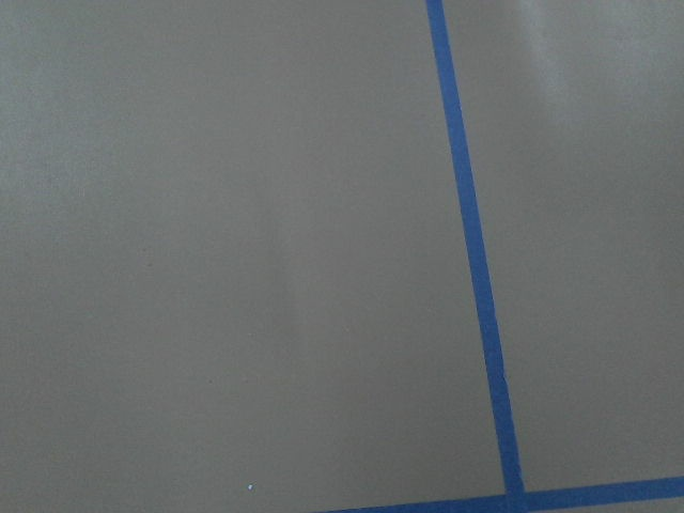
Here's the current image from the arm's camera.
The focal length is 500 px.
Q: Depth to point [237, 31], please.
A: roughly 0.335 m
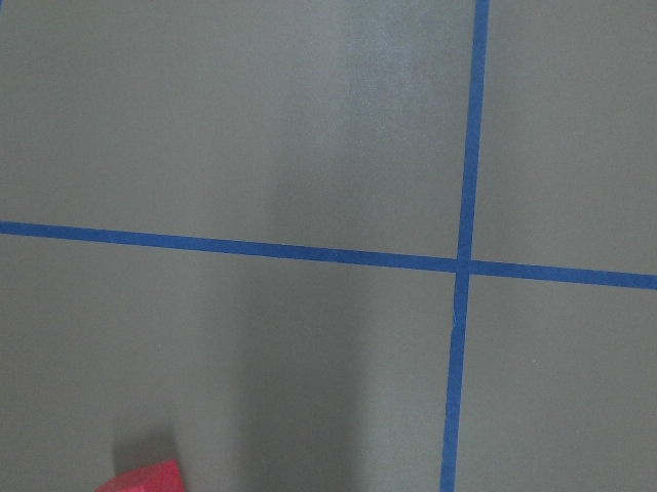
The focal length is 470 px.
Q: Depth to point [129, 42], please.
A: roughly 0.384 m
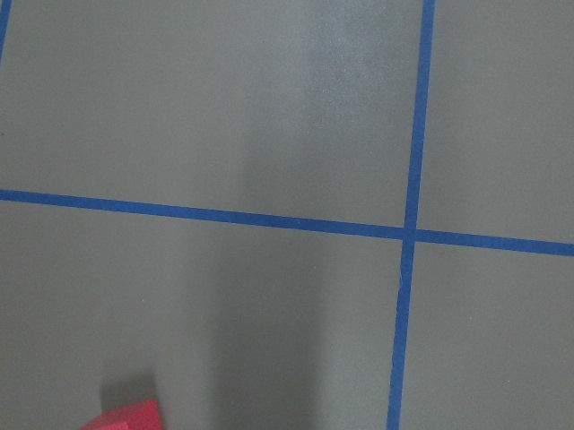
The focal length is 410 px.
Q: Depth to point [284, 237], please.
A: roughly 0.358 m
